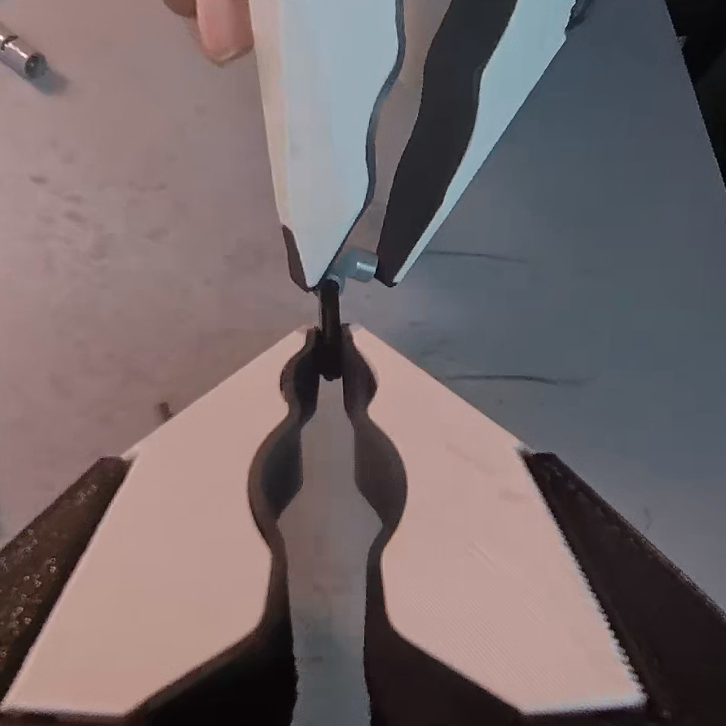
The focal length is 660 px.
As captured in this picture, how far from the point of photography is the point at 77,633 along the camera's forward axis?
0.068m

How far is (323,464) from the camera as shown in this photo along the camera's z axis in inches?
6.39

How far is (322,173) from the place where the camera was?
12.8 centimetres

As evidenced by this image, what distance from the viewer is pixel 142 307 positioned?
0.170 m

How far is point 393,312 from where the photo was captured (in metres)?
0.181

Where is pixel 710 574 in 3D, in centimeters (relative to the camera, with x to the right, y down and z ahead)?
(8.8, 5.4, 16.7)

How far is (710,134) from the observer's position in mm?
239

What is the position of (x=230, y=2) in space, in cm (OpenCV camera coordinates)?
(-2.6, -6.9, 13.1)

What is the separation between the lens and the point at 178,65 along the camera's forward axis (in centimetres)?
20.0

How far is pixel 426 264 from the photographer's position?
189mm
